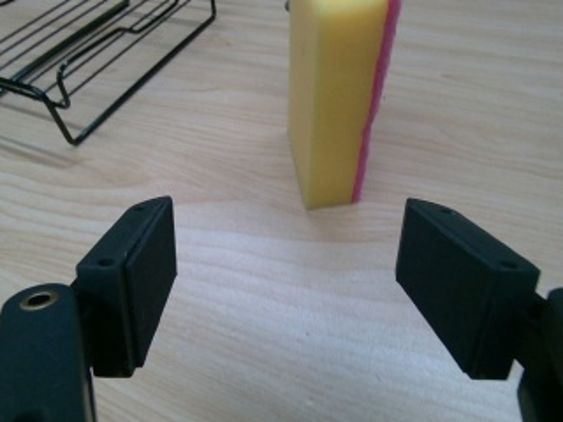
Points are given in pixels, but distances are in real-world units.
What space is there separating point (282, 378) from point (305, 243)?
0.068 meters

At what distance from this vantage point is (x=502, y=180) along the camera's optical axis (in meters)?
0.223

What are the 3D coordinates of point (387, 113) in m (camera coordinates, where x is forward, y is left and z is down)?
(0.262, -0.071, -0.066)

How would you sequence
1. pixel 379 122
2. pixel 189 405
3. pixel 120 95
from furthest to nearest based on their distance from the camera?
pixel 120 95, pixel 379 122, pixel 189 405

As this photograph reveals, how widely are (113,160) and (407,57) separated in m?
0.235

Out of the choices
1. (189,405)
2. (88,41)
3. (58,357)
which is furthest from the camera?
(88,41)

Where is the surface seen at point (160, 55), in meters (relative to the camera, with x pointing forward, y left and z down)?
(0.322, 0.104, -0.134)

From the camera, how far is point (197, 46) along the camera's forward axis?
0.327 meters

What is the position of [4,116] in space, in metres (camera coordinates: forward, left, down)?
(0.276, 0.212, -0.072)

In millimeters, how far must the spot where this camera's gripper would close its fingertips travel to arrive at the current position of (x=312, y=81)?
73

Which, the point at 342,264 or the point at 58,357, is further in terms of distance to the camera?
the point at 342,264

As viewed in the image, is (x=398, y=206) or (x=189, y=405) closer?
(x=189, y=405)

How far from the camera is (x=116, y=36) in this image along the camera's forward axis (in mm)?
348

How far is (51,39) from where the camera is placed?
0.350 meters

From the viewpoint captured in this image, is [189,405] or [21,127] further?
[21,127]

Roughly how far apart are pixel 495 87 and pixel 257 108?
16.8cm

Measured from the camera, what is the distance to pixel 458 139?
0.245 m

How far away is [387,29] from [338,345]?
0.416ft

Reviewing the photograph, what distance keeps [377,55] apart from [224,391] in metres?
0.145

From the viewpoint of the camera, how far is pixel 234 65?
307 millimetres

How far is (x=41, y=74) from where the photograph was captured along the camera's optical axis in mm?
311

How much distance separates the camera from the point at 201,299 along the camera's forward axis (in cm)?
18.1

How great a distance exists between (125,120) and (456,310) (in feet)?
0.829

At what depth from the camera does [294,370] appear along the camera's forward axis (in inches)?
6.33

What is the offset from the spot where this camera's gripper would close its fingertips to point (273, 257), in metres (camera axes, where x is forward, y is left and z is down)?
(0.082, 0.005, 0.015)

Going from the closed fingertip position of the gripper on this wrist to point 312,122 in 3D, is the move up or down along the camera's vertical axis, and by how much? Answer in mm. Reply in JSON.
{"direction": "up", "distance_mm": 46}

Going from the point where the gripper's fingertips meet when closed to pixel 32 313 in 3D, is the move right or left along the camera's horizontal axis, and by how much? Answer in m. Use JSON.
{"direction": "left", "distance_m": 0.042}
